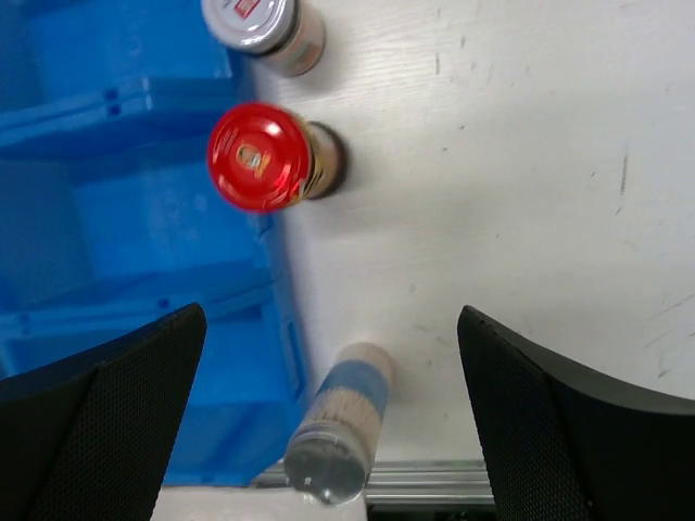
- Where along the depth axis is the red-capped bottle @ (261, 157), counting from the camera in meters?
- 0.254 m
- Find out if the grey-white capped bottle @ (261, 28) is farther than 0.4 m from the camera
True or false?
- False
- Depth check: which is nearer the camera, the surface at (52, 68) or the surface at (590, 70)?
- The surface at (590, 70)
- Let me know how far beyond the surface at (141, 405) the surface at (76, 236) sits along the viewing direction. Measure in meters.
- 0.334 m
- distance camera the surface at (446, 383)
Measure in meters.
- 0.403 m
